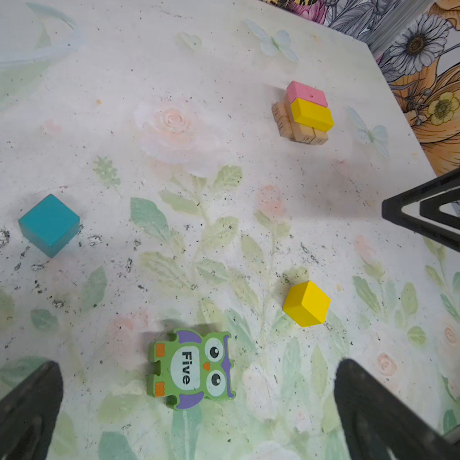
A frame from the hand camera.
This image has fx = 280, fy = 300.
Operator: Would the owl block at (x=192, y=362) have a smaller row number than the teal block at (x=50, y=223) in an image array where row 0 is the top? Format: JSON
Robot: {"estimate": "no"}
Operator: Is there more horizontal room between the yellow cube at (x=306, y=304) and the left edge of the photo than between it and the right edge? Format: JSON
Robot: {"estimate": "yes"}
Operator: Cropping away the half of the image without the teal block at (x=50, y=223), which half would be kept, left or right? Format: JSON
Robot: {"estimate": "left"}
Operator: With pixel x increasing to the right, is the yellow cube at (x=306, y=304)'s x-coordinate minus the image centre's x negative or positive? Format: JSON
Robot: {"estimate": "positive"}
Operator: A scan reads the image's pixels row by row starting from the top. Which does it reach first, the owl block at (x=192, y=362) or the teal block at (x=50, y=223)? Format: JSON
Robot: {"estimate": "the teal block"}
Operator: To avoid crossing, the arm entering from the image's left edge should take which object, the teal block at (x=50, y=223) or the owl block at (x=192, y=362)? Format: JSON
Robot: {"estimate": "the teal block"}
